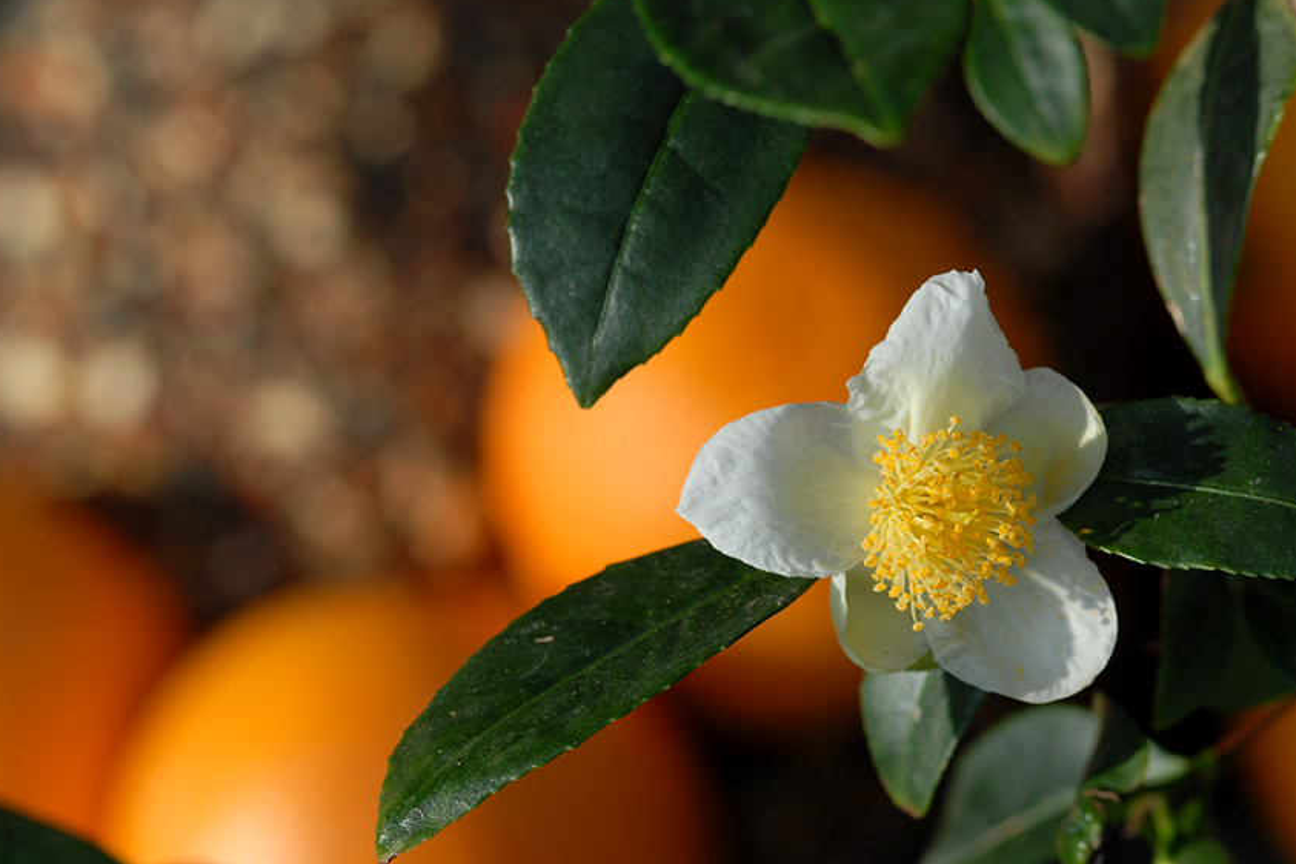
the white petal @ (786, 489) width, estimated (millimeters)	15
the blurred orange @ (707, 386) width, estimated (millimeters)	71
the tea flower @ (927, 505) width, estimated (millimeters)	31
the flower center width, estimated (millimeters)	16
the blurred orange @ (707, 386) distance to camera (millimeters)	251
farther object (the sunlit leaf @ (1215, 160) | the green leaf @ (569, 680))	sunlit leaf
